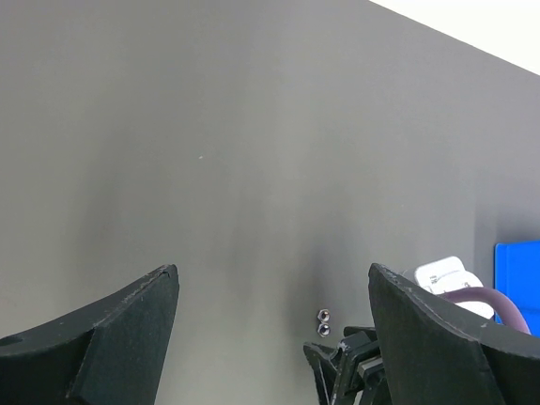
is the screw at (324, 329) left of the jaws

No

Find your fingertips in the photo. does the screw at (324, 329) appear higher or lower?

Lower

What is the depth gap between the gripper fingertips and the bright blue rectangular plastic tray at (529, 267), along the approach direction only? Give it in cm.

Approximately 16.5 cm

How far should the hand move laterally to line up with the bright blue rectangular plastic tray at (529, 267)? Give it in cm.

30.9 cm right

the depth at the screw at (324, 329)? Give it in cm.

Approximately 38.8 cm

